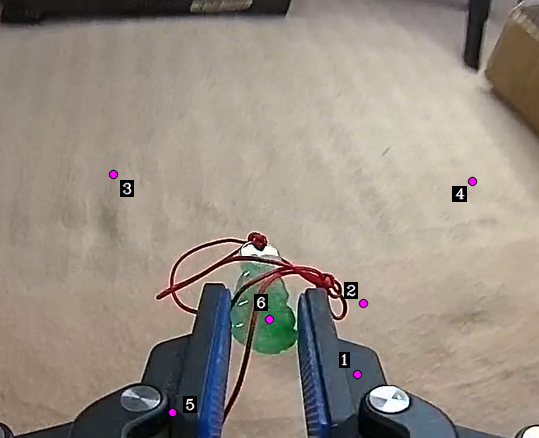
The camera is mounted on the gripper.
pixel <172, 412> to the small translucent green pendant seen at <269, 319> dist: 4.5 centimeters
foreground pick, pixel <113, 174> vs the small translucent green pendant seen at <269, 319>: the small translucent green pendant seen at <269, 319>
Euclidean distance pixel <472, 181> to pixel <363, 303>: 11.0 centimeters
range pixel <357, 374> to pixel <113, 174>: 18.5 centimeters
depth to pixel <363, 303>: 21.4 centimeters
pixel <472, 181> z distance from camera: 27.3 centimeters
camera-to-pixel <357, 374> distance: 9.5 centimeters
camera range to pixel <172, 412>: 8.2 centimeters
